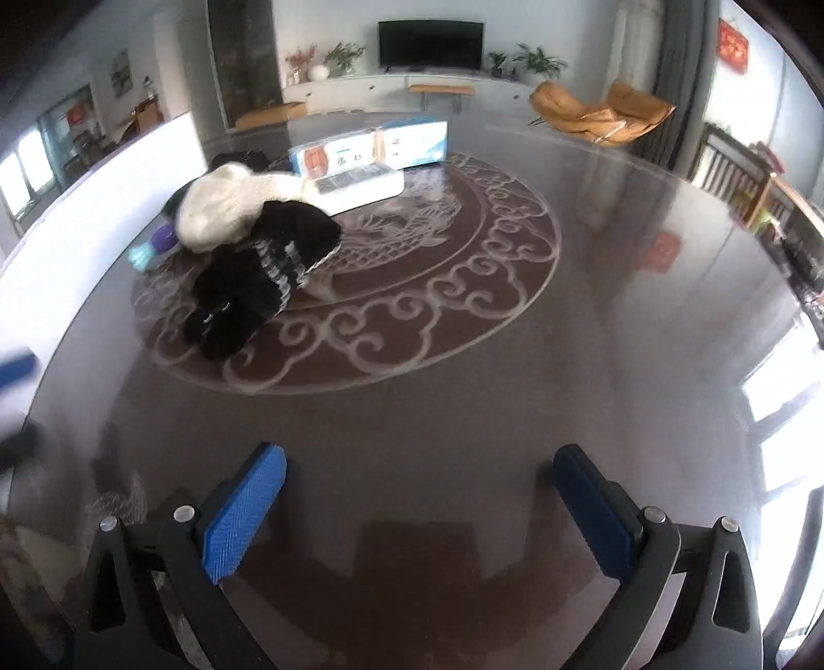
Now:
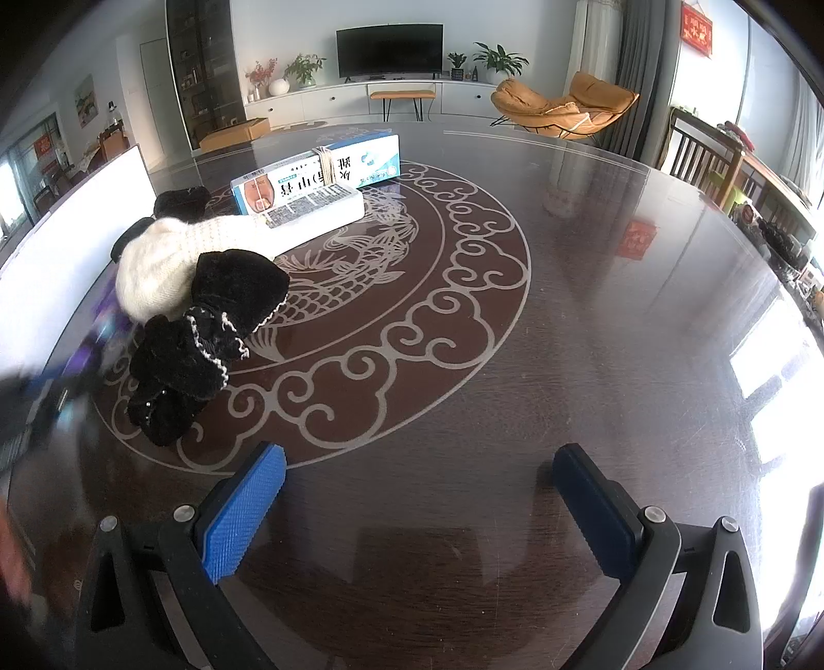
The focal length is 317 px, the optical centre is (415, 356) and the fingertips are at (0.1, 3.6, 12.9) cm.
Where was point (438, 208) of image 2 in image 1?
[477, 191]
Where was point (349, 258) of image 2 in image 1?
[398, 225]
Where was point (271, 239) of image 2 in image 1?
[323, 202]
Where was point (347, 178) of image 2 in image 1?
[398, 156]
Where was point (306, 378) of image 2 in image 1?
[357, 315]
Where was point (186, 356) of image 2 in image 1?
[254, 273]
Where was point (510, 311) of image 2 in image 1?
[539, 279]
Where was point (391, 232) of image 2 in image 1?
[435, 206]
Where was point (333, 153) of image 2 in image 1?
[386, 132]
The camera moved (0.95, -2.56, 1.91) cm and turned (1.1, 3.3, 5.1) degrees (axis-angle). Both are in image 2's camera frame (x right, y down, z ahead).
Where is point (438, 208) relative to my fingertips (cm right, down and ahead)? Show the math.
Match in image 1: (477, 191)
Lens distortion: too large to triangulate
Estimated depth: about 23.3 cm
Right of the camera: about 1.8 cm
Down from the camera: about -11.8 cm
From the fingertips = (right, down, depth) - fingertips = (1.8, -11.8, 23.3) - (0.1, 3.6, 12.9) = (1.7, -15.4, 10.4) cm
Between the fingers? no
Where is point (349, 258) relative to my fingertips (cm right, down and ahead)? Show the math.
Match in image 1: (398, 225)
Lens distortion: too large to triangulate
Estimated depth: about 19.4 cm
Right of the camera: about -4.2 cm
Down from the camera: about -6.2 cm
From the fingertips = (right, down, depth) - fingertips = (-4.2, -6.2, 19.4) - (0.1, 3.6, 12.9) = (-4.3, -9.8, 6.5) cm
Between the fingers? no
